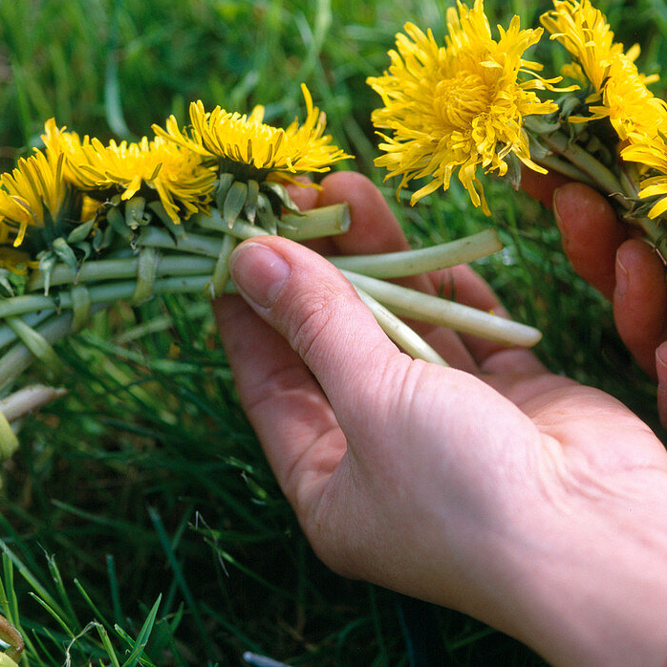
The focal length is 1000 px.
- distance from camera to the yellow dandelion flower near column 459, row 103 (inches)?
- About 10 in from the camera.
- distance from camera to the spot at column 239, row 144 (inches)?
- About 10 in from the camera.
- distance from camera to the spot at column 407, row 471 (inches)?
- About 9 in from the camera.
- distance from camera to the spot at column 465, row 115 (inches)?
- About 10 in from the camera.
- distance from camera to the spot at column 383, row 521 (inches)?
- About 9 in from the camera.
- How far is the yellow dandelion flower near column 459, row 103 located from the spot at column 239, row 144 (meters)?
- approx 0.06 m
